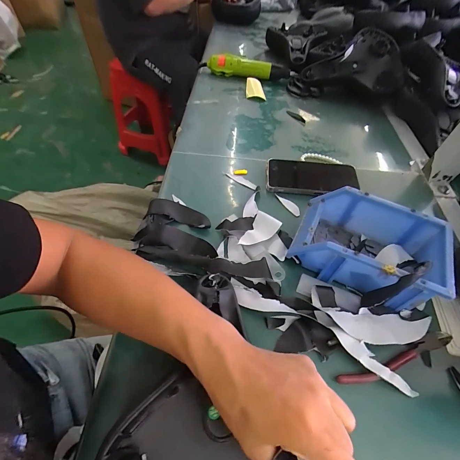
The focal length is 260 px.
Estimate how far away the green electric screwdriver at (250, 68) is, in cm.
74.1
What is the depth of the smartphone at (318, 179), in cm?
48.5
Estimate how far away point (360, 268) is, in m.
0.325
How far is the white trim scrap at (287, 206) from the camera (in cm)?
45.1
